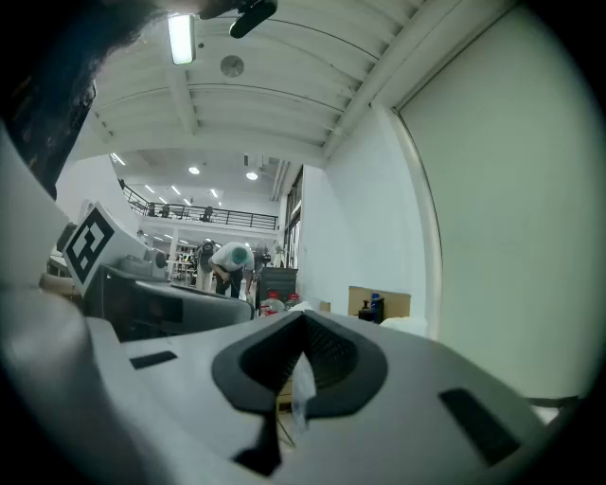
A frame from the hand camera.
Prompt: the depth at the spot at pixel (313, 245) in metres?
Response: approximately 2.21 m

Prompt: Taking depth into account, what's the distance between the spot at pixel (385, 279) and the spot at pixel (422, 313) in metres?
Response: approximately 0.33 m

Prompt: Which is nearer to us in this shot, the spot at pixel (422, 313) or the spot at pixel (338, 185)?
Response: the spot at pixel (422, 313)

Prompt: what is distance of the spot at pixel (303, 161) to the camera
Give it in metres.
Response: approximately 1.88 m

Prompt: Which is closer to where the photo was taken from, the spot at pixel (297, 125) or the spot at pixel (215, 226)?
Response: the spot at pixel (297, 125)

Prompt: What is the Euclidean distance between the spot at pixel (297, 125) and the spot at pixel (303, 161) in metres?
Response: approximately 0.49 m

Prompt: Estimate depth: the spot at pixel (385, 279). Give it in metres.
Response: approximately 0.85 m

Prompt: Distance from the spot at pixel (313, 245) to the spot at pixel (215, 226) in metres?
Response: approximately 5.77 m

